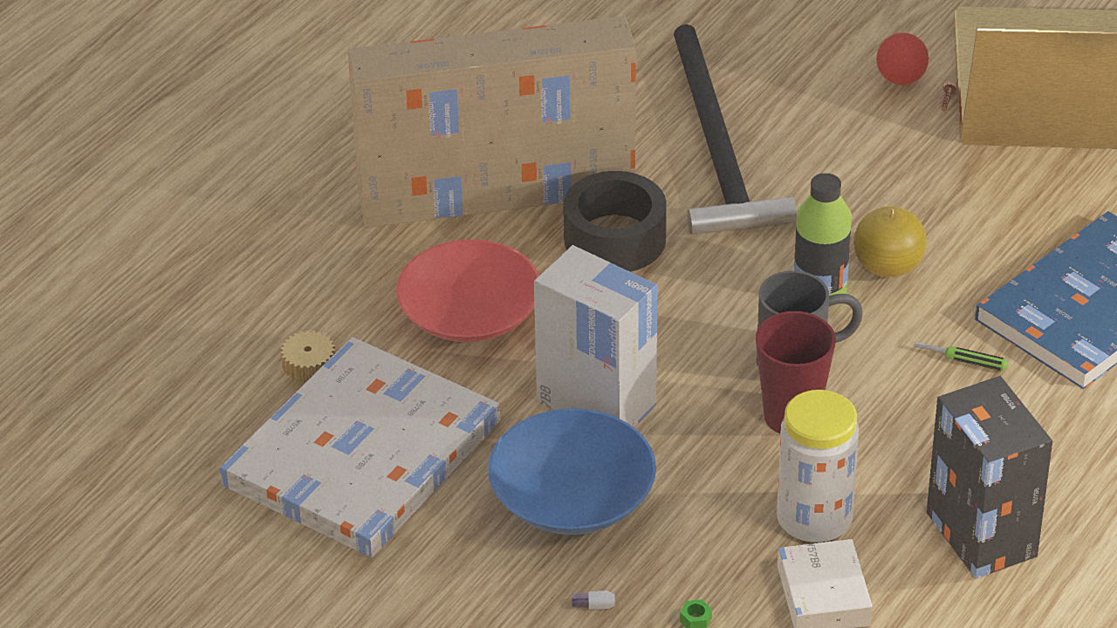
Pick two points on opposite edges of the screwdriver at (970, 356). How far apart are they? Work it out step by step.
Real size: about 9.4 cm
Edges: (914, 344), (1007, 365)
Size in pixels = sqrt((1007 - 914)^2 + (365 - 344)^2) = 95 px
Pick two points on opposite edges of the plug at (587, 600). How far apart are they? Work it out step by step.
Real size: about 3.9 cm
Edges: (572, 600), (614, 600)
Size in pixels = 614 - 572 = 42 px
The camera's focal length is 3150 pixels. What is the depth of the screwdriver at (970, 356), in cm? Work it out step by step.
Distance from the camera = focal length * real size / size in pixels = 3150 * 9.4 / 95 = 311.7 cm
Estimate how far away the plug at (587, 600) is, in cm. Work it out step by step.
Distance from the camera = focal length * real size / size in pixels = 3150 * 3.9 / 42 = 292.5 cm
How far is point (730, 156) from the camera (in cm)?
331.6
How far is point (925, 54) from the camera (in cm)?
341.0
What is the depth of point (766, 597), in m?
2.892
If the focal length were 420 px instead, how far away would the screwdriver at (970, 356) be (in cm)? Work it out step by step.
Distance from the camera = focal length * real size / size in pixels = 420 * 9.4 / 95 = 41.6 cm
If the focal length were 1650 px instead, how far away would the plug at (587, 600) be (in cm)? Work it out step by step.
Distance from the camera = focal length * real size / size in pixels = 1650 * 3.9 / 42 = 153.2 cm
